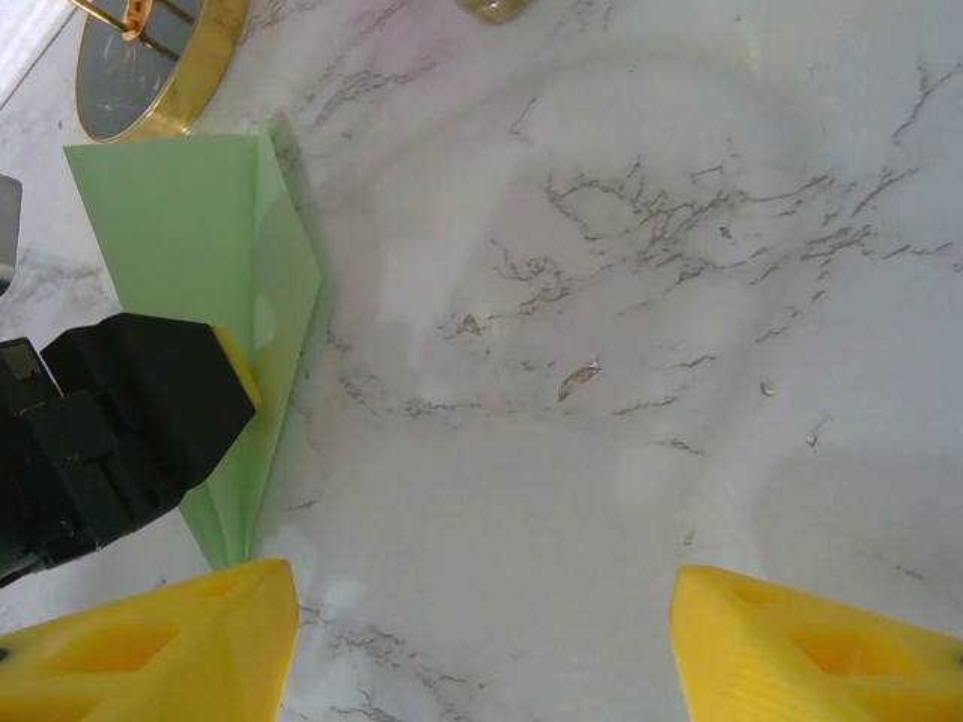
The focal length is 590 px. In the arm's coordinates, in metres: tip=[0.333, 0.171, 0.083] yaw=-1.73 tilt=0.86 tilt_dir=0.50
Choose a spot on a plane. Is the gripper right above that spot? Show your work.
Plane: pixel (226, 226)
Where the gripper would land: (645, 558)
Offset right in the picture ≈ -0.169 m
Offset up in the picture ≈ 0.128 m
Picture right, in the arm's axes = (cos(yaw), sin(yaw)) = (cos(-1.73), sin(-1.73)) = (-0.159, -0.987)
Picture up, in the arm's axes = (-sin(yaw), cos(yaw)) = (0.987, -0.159)
Move = offset right × picture right + offset up × picture up = -0.169 × (-0.159, -0.987) + 0.128 × (0.987, -0.159) = (0.153, 0.146) m
New position = tip + move = (0.333, 0.171) + (0.153, 0.146) = (0.486, 0.317) m
Length of the move = √(0.153² + 0.146²) = 0.211 m
Lined up (within 0.02 m)? 0.211 ≥ 0.02, so no
